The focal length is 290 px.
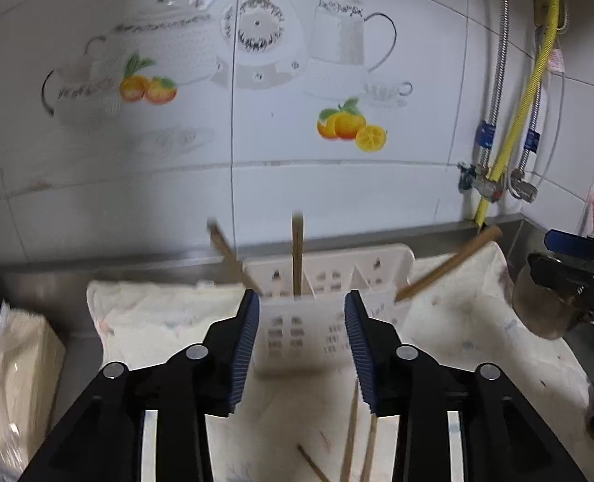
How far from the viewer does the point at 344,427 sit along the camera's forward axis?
26.8 cm

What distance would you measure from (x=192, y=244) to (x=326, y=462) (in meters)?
0.30

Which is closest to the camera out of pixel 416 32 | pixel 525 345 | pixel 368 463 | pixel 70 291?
pixel 368 463

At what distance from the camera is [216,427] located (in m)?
0.26

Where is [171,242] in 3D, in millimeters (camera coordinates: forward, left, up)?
(340, 160, -3)

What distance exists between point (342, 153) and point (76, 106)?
1.074ft

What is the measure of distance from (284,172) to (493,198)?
0.33 m

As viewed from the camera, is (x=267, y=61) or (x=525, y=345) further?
(x=525, y=345)

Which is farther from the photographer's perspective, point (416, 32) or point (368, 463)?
point (416, 32)

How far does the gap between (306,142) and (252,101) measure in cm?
8.1

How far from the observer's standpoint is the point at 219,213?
0.34m

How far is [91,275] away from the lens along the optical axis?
0.969ft

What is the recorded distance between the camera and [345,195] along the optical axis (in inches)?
14.84

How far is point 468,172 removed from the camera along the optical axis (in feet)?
1.33

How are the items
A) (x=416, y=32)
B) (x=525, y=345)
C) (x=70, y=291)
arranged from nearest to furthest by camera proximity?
1. (x=416, y=32)
2. (x=70, y=291)
3. (x=525, y=345)

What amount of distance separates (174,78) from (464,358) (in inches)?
20.32

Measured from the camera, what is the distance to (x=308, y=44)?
10.19 inches

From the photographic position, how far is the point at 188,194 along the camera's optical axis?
315 millimetres

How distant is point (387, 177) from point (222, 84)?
0.820 ft

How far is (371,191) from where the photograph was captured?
1.267 ft

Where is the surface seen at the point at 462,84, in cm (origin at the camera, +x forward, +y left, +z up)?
(32.9, -25.0, 23.3)

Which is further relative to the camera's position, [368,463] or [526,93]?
[526,93]

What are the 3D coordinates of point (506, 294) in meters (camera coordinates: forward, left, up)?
(0.458, -0.422, -0.115)
